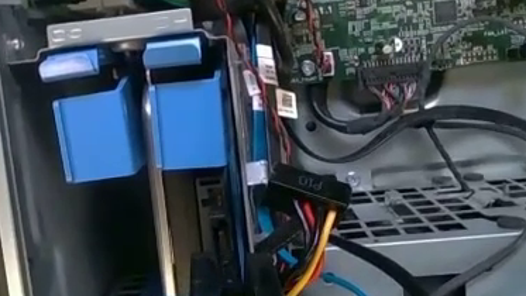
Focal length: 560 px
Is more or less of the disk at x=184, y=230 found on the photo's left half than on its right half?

more

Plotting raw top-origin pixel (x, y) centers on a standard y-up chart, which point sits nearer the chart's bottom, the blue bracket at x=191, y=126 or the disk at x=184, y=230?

the blue bracket

